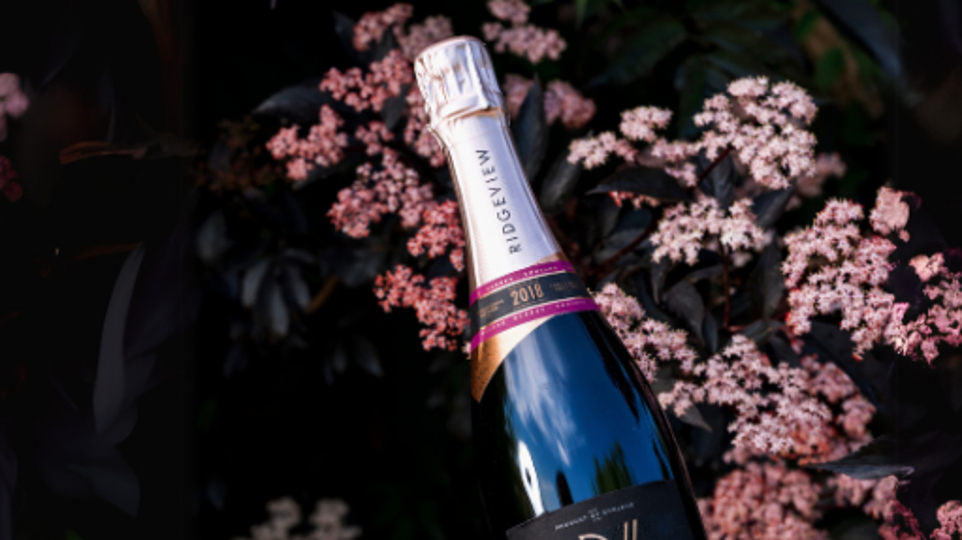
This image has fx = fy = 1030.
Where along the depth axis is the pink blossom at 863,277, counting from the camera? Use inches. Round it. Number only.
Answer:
20
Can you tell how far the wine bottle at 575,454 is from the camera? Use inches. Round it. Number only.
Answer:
17
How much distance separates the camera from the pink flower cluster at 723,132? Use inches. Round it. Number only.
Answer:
21
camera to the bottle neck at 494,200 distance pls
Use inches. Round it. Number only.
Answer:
18
